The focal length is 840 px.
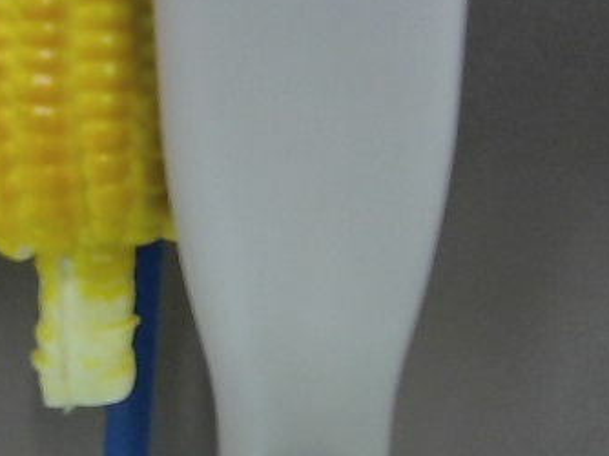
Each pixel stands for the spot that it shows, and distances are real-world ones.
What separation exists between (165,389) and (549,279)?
81 millimetres

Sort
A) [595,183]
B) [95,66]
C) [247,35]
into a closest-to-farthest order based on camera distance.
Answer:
[247,35] < [95,66] < [595,183]

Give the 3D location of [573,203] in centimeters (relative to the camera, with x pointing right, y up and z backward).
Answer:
(5.0, 0.4, -16.5)

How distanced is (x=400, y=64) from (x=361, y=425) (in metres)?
0.043

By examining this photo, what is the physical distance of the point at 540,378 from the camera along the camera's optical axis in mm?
173

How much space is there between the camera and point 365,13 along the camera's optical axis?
0.095 m

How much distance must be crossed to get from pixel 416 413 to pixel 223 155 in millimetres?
97

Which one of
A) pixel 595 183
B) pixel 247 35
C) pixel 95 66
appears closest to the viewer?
pixel 247 35

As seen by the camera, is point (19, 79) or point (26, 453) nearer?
point (19, 79)

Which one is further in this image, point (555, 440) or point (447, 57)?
point (555, 440)

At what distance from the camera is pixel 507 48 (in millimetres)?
160

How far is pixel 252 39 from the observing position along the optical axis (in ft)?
0.309

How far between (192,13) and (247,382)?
1.71 inches

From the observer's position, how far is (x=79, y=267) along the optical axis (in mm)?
127

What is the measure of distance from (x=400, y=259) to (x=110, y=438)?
105mm

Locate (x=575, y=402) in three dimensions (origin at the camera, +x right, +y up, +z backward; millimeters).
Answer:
(54, -35, -174)

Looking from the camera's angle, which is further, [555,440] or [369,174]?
[555,440]

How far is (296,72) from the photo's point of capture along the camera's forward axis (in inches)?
3.74

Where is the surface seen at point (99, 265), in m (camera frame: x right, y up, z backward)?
(-0.032, -0.006, -0.127)

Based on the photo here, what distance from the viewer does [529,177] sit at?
164 mm

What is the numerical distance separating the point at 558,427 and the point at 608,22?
7.9cm

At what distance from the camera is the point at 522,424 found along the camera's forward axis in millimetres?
175

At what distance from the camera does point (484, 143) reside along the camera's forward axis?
0.537 feet
